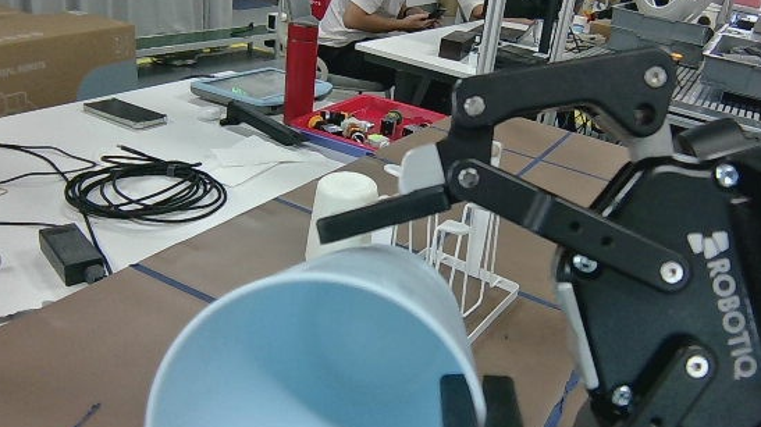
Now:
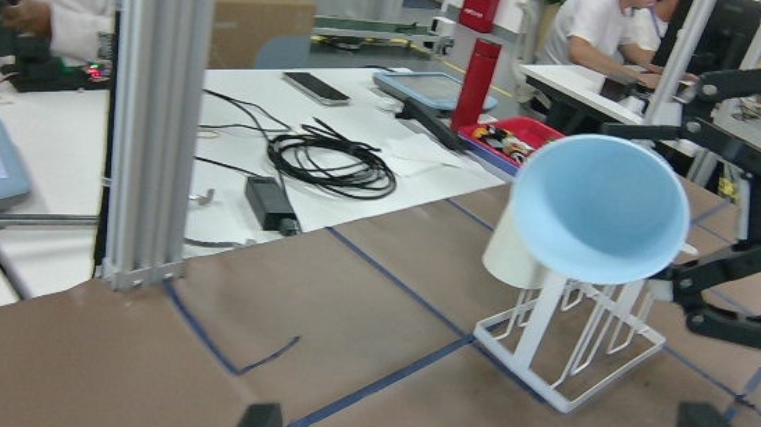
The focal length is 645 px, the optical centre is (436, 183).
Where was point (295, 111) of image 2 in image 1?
[101, 144]
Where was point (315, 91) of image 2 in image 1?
[124, 116]
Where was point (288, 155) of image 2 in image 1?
[93, 194]
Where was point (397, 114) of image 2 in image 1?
[222, 121]
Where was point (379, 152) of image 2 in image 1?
[201, 166]
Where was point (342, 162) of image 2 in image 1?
[159, 186]
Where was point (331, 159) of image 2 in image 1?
[146, 186]
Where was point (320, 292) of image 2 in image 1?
[125, 343]
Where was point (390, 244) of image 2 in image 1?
[210, 265]
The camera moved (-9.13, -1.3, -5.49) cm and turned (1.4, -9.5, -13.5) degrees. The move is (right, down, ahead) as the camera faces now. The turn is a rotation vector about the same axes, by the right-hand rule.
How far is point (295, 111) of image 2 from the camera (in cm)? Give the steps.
Match in image 1: (101, 144)
Lens distortion: small
With the camera's turn undone = (101, 144) rotated by (-1.4, 9.5, 13.5) degrees = (242, 102)
Disparity in x = 242 - 295 = -53 px
Pixels from centre = 242 - 436 = -194 px
Depth = (focal length * move right - pixels from centre * move ahead) / disparity = (645 * (-9.13) - (-194) * (-5.49)) / (-53) = (-5888.85 - 1065.06) / (-53) = -6953.91 / (-53) = 131.2 cm
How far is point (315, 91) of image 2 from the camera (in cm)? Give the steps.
Match in image 1: (124, 116)
Lens distortion: small
With the camera's turn undone = (124, 116) rotated by (-1.4, 9.5, 13.5) degrees = (267, 81)
Disparity in x = 267 - 315 = -48 px
Pixels from centre = 267 - 436 = -169 px
Depth = (focal length * move right - pixels from centre * move ahead) / disparity = (645 * (-9.13) - (-169) * (-5.49)) / (-48) = (-5888.85 - 927.81) / (-48) = -6816.66 / (-48) = 142.0 cm
